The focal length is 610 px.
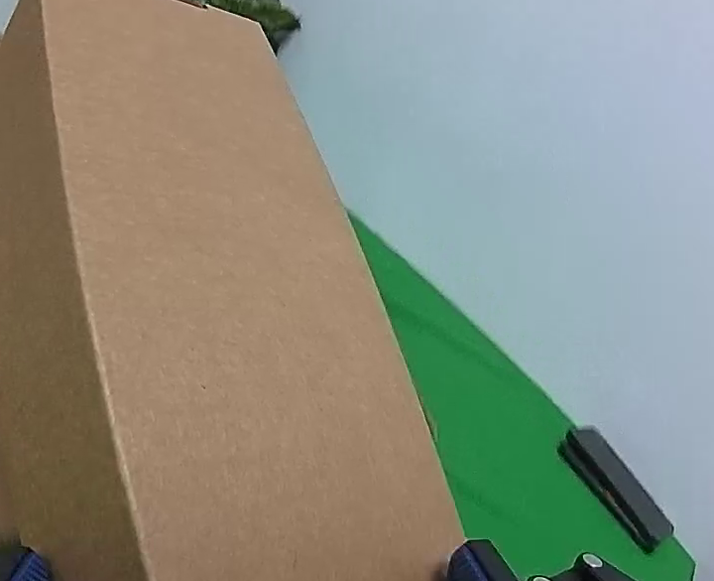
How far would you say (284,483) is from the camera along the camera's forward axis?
0.113 m

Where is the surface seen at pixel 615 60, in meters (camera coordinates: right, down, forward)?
(0.379, -0.337, 0.784)

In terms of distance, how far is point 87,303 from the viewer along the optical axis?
0.108 meters

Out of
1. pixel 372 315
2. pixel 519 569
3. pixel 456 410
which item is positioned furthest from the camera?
pixel 456 410

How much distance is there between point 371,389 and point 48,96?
10.6 centimetres

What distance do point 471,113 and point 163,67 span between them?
862 mm

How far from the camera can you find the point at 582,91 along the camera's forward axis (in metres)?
0.821

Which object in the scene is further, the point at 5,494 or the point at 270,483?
the point at 5,494

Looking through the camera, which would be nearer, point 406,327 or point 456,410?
point 456,410

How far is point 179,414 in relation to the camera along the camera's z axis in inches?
4.22

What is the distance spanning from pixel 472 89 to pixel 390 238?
0.974 feet

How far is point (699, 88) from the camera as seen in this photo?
697 millimetres

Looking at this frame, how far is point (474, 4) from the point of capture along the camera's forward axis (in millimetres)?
948

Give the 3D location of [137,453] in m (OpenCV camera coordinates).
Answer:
(-0.038, 0.028, 0.098)

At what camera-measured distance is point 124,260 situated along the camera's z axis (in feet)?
0.387

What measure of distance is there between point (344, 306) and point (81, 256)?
2.54 inches

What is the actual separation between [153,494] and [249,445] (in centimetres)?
2.3

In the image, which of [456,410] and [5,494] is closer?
[5,494]

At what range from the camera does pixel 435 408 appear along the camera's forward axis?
24.03 inches

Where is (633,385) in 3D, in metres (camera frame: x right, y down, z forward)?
(0.376, 0.114, 0.758)

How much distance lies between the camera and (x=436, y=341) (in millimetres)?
756

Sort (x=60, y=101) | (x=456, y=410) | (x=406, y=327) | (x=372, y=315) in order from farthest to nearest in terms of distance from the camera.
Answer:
1. (x=406, y=327)
2. (x=456, y=410)
3. (x=372, y=315)
4. (x=60, y=101)

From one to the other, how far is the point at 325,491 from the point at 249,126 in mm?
102
